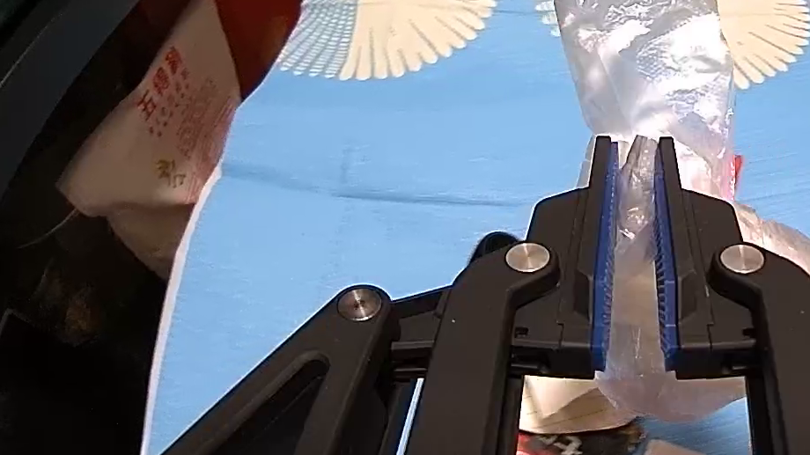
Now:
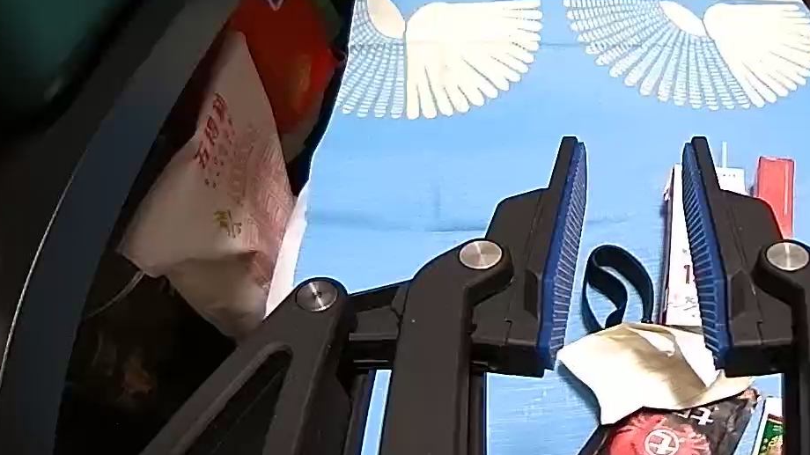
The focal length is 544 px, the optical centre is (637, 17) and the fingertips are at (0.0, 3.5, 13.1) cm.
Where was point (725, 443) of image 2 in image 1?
out of view
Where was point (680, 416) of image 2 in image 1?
[542, 442]
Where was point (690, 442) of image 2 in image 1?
out of view
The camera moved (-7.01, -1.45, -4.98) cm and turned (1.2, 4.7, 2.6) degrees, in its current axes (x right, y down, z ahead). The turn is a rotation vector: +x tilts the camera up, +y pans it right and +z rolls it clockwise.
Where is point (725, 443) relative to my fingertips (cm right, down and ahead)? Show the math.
Same point in image 1: out of view, so can't triangulate
Depth ≈ 21.6 cm
Right of the camera ≈ 4.6 cm
Down from the camera ≈ 22.3 cm
Offset = (right, down, depth) - fingertips = (4.6, 22.3, 21.6) - (0.0, 3.5, 13.1) = (4.6, 18.8, 8.5) cm
Between the fingers? no
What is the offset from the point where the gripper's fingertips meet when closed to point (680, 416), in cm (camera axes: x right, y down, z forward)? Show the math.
Same point in image 1: (542, 442)
Lens distortion: too large to triangulate
Depth ≈ 22.9 cm
Right of the camera ≈ 2.3 cm
Down from the camera ≈ 21.1 cm
Offset = (right, down, depth) - fingertips = (2.3, 21.1, 22.9) - (0.0, 3.5, 13.1) = (2.3, 17.6, 9.8) cm
Between the fingers? no
